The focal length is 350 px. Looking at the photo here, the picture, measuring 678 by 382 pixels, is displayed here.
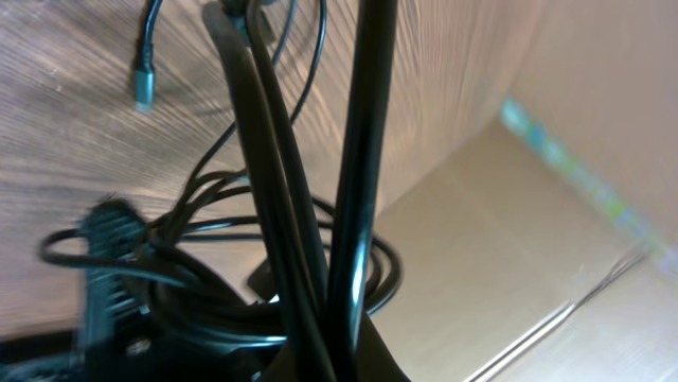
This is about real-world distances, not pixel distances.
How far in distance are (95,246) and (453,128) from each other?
0.688 metres

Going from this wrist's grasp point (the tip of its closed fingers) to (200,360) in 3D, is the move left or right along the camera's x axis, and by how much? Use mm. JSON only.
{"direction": "left", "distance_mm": 62}

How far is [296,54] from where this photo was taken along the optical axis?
26.9 cm

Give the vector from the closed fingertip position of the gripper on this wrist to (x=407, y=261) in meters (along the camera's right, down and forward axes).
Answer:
(0.171, 0.143, 0.778)

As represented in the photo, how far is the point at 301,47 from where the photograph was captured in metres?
0.266

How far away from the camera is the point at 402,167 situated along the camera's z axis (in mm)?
701

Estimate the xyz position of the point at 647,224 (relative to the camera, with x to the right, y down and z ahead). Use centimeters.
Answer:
(66.9, 7.1, 74.0)

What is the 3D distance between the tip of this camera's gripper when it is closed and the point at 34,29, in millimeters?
183

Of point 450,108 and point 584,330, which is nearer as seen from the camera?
point 450,108

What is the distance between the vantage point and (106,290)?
14.9 cm

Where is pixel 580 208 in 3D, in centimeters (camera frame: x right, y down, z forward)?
(56.4, 4.0, 80.3)

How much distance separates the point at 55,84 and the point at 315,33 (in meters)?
0.169

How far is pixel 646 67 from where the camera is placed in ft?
1.573

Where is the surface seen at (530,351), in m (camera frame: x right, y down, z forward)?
(0.428, 0.360, 0.767)

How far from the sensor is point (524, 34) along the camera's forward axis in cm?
55.5

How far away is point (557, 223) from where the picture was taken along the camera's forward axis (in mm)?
806

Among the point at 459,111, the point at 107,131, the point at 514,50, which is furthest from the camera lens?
the point at 459,111

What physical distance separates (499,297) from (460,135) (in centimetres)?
39.0

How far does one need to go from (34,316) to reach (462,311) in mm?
781

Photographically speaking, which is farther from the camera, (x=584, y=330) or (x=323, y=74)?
(x=584, y=330)

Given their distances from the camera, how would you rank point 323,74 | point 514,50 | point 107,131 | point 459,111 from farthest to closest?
point 459,111
point 514,50
point 323,74
point 107,131

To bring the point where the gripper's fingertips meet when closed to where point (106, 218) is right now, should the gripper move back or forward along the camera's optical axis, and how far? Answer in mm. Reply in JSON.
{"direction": "forward", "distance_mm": 55}

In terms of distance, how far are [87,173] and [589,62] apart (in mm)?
682

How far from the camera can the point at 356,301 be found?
0.066m

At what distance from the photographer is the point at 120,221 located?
152 millimetres

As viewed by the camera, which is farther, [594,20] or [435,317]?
[435,317]

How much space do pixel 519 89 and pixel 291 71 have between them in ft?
2.150
